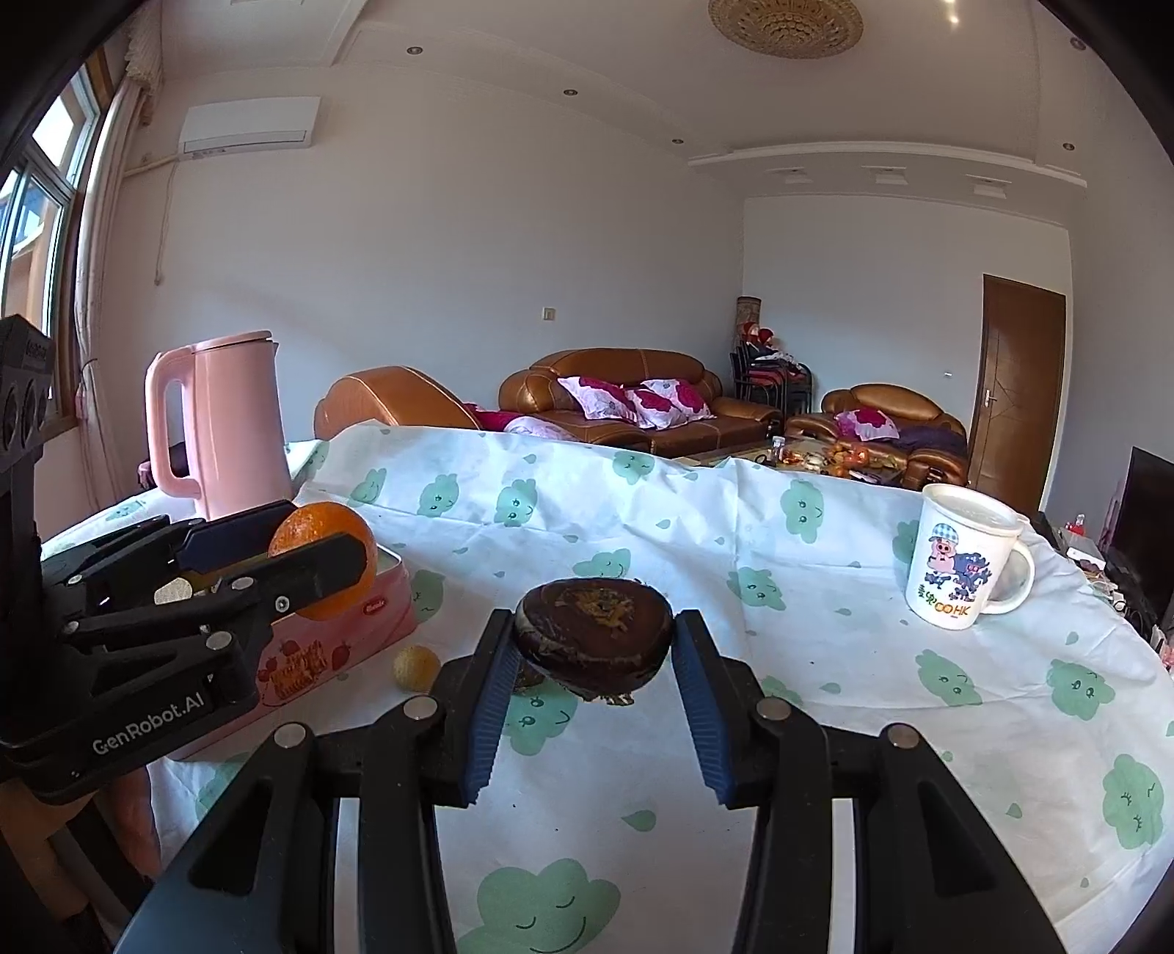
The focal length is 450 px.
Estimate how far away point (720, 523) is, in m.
0.411
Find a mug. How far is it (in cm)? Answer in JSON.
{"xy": [968, 534], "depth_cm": 24.5}
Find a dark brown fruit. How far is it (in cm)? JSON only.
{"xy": [601, 637], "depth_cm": 10.6}
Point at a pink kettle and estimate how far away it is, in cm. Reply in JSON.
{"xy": [234, 439], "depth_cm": 38.3}
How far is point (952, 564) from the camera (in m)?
0.259
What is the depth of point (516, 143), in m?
2.309
